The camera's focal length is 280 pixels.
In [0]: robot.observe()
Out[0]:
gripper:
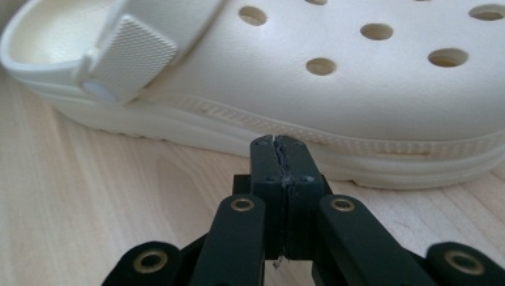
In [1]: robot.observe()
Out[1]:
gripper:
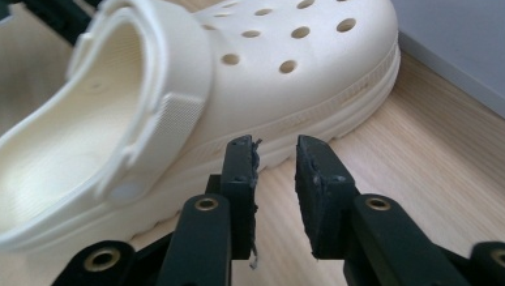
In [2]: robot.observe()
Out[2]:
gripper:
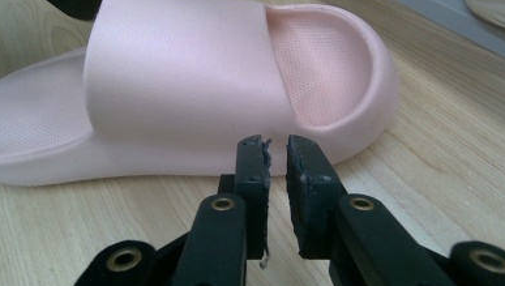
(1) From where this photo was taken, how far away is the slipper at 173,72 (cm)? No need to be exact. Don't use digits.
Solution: Twelve centimetres.
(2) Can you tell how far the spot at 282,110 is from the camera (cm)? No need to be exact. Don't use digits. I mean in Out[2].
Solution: Eleven centimetres.
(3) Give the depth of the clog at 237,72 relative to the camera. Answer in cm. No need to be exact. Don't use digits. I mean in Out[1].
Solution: Thirteen centimetres.
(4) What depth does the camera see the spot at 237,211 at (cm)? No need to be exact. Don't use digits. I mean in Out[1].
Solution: Eight centimetres.
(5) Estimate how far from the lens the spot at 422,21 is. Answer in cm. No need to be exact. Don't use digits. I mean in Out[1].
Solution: Twenty centimetres.
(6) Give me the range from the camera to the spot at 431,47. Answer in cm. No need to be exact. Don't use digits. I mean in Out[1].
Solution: Eighteen centimetres.
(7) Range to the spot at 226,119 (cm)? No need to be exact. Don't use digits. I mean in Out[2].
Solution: Thirteen centimetres.
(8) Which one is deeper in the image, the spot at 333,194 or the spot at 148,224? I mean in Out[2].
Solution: The spot at 148,224.
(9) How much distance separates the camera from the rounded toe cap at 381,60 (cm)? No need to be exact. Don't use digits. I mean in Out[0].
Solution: Eleven centimetres.
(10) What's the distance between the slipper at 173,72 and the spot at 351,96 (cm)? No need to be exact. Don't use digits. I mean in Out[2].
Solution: Nine centimetres.
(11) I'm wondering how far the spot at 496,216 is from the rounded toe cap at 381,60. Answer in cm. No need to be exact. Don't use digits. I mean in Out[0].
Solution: Eight centimetres.
